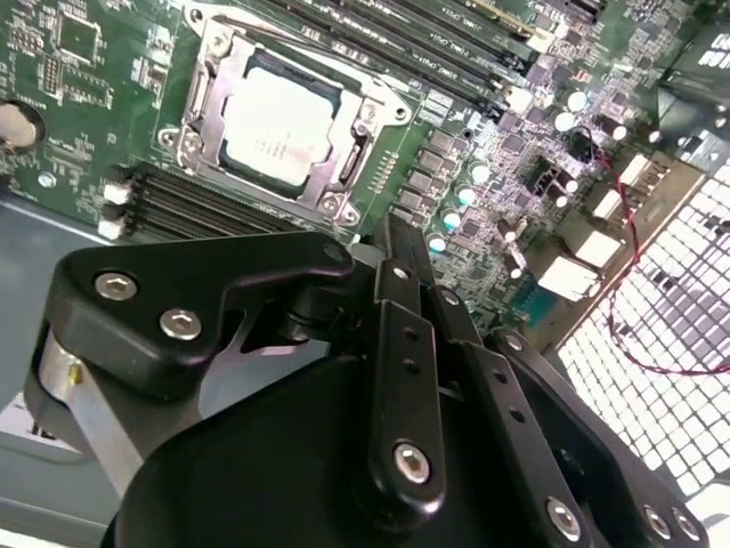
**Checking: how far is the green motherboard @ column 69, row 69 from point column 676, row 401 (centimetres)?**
27.9 cm

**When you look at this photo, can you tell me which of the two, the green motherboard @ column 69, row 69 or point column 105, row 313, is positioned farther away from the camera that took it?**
the green motherboard @ column 69, row 69

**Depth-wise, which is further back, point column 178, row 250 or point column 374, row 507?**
point column 178, row 250

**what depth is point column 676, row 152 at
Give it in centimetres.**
18.7 cm

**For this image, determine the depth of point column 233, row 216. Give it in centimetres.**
23.2 cm

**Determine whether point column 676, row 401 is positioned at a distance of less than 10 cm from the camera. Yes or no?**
no

